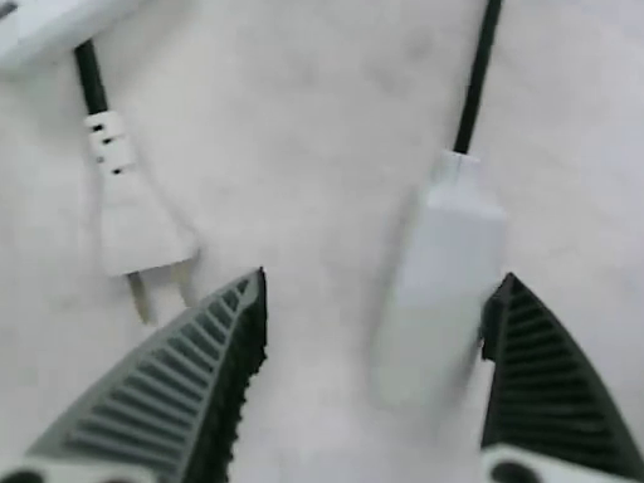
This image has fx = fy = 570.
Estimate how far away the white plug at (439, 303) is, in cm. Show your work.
Physical size ≈ 6.6 cm
Endpoints: (406, 407), (480, 175)
Apparent size = sqrt((480 - 406)^2 + (407 - 175)^2) = 244 px
Depth = focal length * physical size / apparent size = 570 * 6.6 / 244 = 15.4 cm
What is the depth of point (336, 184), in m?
0.142
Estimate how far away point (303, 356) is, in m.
0.154
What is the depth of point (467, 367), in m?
0.151
